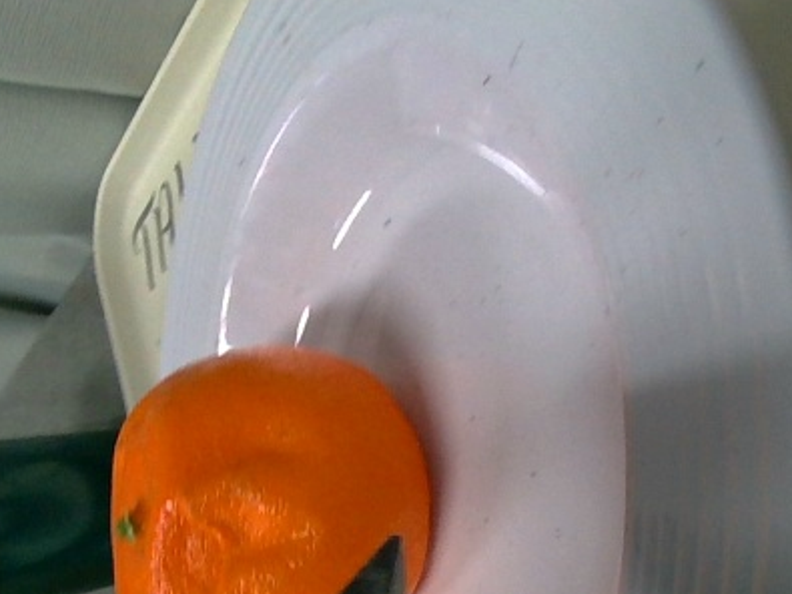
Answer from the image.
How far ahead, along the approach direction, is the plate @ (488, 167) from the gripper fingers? 0.086m.
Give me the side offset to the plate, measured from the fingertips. 0.007m to the left to line up with the plate.
